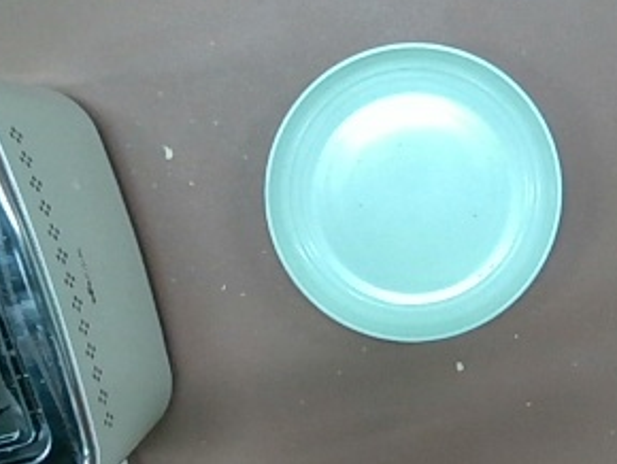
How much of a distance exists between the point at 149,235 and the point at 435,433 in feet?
0.813

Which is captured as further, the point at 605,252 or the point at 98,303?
the point at 605,252

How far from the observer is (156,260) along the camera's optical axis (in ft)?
1.946

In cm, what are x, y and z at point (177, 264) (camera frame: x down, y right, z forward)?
(2.4, -9.1, 59.2)

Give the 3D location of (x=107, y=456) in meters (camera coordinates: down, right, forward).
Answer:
(0.123, -0.109, 0.451)

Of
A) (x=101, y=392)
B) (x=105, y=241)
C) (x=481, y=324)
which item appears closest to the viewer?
(x=101, y=392)

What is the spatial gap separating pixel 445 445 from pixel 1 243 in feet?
1.106

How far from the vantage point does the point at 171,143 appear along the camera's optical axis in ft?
1.919

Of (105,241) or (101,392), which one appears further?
(105,241)

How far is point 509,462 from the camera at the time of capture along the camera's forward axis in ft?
1.913

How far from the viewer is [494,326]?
1.889 ft

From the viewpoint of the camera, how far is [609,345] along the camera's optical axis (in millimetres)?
570

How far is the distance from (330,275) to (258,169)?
0.089 metres

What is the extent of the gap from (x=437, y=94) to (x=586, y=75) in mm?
104

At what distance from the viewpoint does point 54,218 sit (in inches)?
17.83

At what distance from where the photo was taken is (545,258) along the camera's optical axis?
561 mm

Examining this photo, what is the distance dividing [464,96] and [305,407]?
0.245m

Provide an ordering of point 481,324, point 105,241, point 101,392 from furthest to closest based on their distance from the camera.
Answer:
point 481,324, point 105,241, point 101,392

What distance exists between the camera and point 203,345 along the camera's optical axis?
0.596 metres

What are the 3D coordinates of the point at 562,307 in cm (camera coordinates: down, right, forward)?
(5.4, 18.1, 57.1)

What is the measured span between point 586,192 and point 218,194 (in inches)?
10.07

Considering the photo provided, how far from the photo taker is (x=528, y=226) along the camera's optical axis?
0.553m

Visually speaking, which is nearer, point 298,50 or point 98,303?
point 98,303
